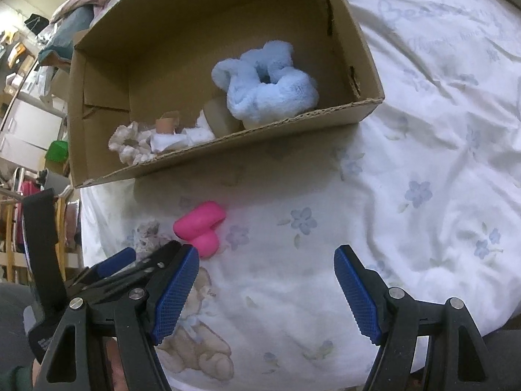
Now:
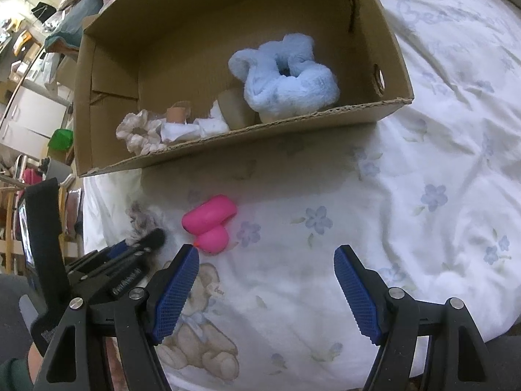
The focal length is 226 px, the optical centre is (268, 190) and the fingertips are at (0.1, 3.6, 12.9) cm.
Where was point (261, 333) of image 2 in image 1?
[253, 333]
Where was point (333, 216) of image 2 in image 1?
[318, 216]
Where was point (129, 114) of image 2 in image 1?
[120, 126]
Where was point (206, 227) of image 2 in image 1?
[197, 232]
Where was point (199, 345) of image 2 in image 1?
[194, 347]
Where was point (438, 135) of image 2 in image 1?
[421, 131]
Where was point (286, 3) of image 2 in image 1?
[267, 11]
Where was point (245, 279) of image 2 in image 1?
[236, 281]
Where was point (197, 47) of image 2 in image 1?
[183, 58]
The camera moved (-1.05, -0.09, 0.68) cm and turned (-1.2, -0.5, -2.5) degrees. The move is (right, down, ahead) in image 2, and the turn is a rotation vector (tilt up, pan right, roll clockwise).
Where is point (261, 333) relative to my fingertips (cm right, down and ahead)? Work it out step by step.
Same point in image 1: (253, 333)
Lens distortion: too large to triangulate
Depth by eye ≈ 16.3 cm
Right of the camera ≈ -0.5 cm
Down from the camera ≈ 12.1 cm
From the fingertips = (right, down, depth) − fingertips = (-0.5, 12.1, 16.3) − (0.1, 3.6, 12.9) = (-0.6, 8.5, 3.4) cm
Would the fingertips close on that exact spot? no
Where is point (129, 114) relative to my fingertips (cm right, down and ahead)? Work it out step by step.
Same point in image 1: (120, 126)
Lens distortion: too large to triangulate
Depth by eye ≈ 18.9 cm
Right of the camera ≈ -14.1 cm
Down from the camera ≈ -7.7 cm
From the fingertips = (right, down, depth) − fingertips = (-14.1, -7.7, 18.9) − (0.1, 3.6, 12.9) = (-14.2, -11.3, 6.0) cm
Would the fingertips close on that exact spot? no
